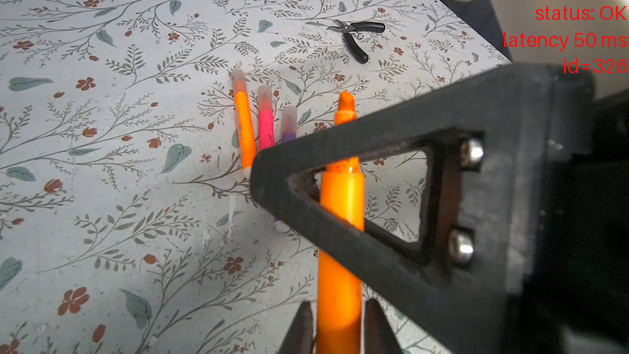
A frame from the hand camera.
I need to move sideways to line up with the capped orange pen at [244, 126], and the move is 3.6 inches left.
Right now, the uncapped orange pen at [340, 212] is 1.5 inches from the gripper tips.
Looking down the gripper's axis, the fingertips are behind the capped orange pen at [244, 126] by 7.8 inches.
